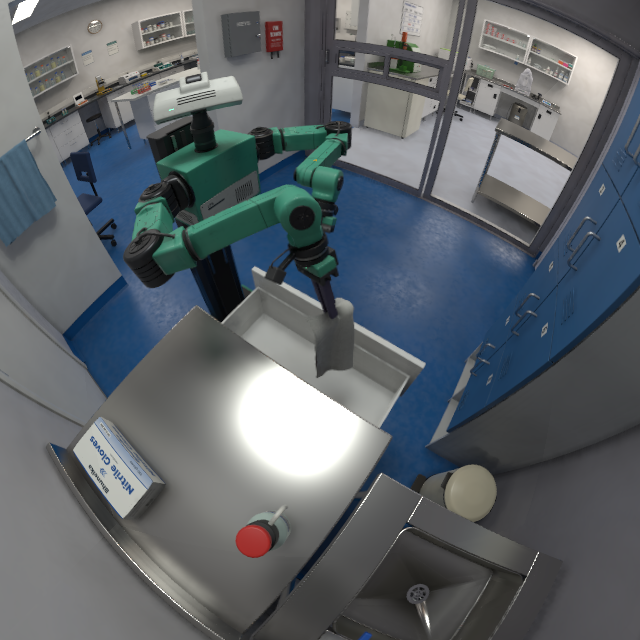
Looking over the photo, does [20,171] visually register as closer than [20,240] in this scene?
Yes

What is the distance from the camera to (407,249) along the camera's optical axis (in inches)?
87.96

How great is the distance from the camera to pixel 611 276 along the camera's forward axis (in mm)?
417

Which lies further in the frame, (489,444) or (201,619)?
(489,444)

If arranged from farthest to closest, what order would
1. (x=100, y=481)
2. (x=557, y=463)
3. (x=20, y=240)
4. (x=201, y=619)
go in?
(x=20, y=240)
(x=557, y=463)
(x=100, y=481)
(x=201, y=619)

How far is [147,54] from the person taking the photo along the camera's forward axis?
3.774 metres

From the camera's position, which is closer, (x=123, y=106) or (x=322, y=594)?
(x=322, y=594)

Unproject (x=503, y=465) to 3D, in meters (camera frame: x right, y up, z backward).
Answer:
(0.821, -0.651, -1.071)

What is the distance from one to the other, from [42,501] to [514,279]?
9.382 ft

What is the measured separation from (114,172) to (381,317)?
3.944 meters

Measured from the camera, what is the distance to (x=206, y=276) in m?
1.165

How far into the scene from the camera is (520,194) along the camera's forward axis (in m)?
2.631

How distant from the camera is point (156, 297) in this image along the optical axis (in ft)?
6.335

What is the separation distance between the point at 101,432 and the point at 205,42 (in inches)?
91.62

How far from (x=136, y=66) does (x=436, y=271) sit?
22.530ft

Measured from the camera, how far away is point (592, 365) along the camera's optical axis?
1.630 feet

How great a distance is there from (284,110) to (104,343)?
2.539 metres

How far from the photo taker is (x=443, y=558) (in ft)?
1.883

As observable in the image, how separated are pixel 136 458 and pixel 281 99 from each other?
115.12 inches

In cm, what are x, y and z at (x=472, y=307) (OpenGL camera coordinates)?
(107.4, 8.8, -194.3)

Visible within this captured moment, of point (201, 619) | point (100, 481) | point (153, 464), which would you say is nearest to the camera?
point (201, 619)

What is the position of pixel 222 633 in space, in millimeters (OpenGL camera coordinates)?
(-183, -588, -324)

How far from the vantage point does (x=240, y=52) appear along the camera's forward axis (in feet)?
5.018
